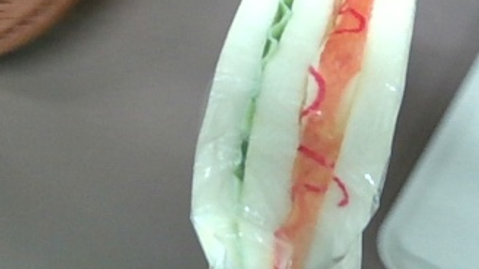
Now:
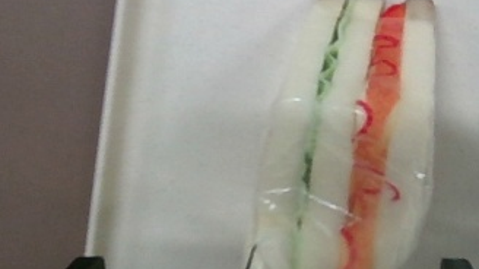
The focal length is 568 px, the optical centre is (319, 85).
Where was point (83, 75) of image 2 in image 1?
[440, 60]
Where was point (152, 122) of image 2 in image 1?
[474, 100]
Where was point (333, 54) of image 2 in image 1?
moved
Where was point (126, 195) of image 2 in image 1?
[441, 137]
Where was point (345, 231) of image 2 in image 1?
moved
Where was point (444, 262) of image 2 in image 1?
on the gripper
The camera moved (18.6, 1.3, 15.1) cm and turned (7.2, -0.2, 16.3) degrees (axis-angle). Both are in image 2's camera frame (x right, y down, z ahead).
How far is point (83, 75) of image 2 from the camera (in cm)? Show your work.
In image 1: (440, 60)
Lens distortion: small
Corrected for the turn = (440, 60) rotated by (-7.2, 0.2, -16.3) degrees = (440, 97)
Shift in x = 440 - 83 = 357 px
Pixels from centre = 440 - 319 = 121 px
Depth = (focal length * move right - pixels from centre * move ahead) / shift = (568 * 18.6 - 121 * 15.1) / 357 = (10564.8 - 1827.1) / 357 = 8737.7 / 357 = 24.5 cm
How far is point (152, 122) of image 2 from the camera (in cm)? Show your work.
In image 1: (474, 100)
Lens distortion: small
Corrected for the turn = (474, 100) rotated by (-7.2, 0.2, -16.3) degrees = (485, 126)
Shift in x = 485 - 152 = 333 px
Pixels from centre = 485 - 319 = 166 px
Depth = (focal length * move right - pixels from centre * move ahead) / shift = (568 * 18.6 - 166 * 15.1) / 333 = (10564.8 - 2506.6) / 333 = 8058.2 / 333 = 24.2 cm
